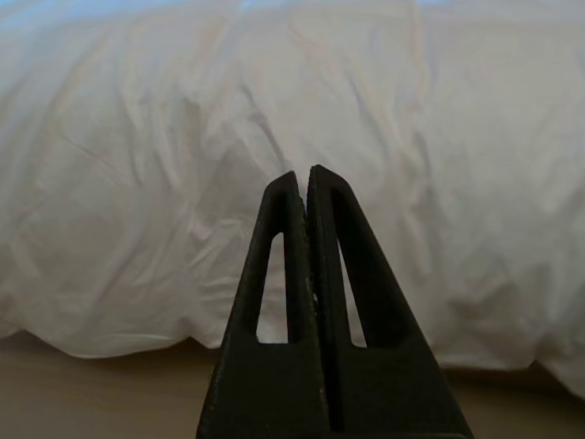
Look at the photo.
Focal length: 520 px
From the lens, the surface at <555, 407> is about 0.962 m away.
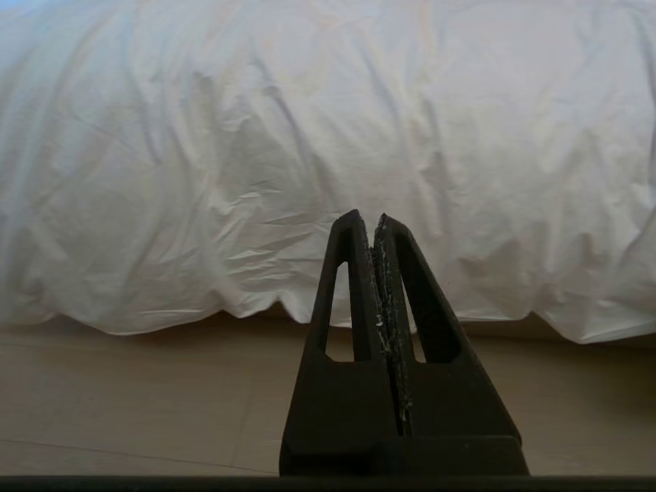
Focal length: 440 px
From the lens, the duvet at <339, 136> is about 0.562 m away.
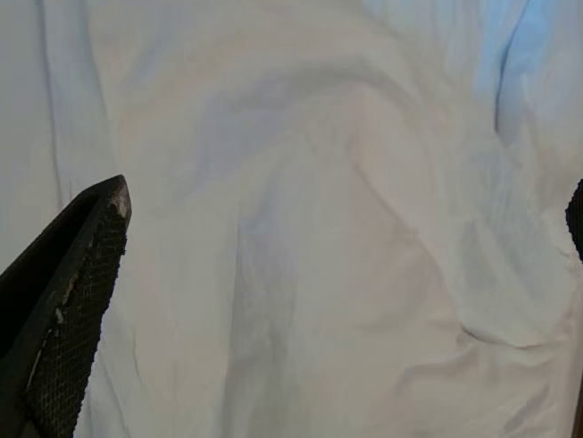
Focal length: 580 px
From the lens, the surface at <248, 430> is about 0.382 m away.
